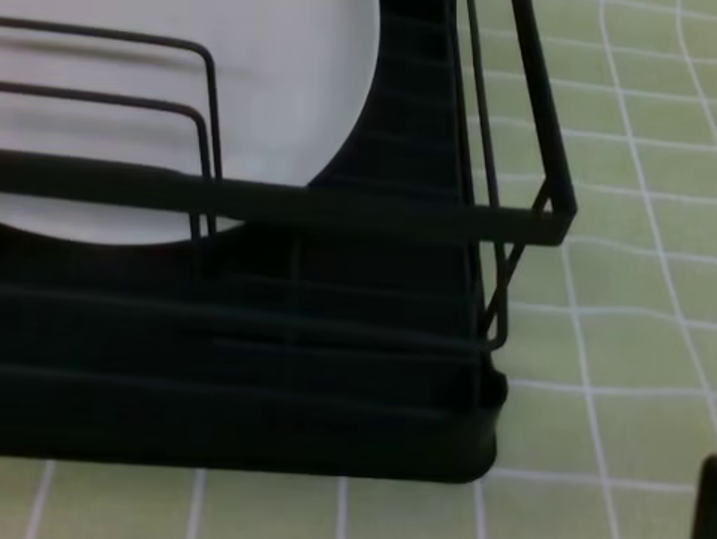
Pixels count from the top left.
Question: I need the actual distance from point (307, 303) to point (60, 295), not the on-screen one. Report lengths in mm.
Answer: 86

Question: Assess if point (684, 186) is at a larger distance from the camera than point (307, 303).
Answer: Yes.

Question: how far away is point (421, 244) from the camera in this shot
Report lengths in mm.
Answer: 360

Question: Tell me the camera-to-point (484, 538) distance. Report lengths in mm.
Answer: 302

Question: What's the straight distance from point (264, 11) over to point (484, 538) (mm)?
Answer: 189

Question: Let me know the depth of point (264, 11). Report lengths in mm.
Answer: 302

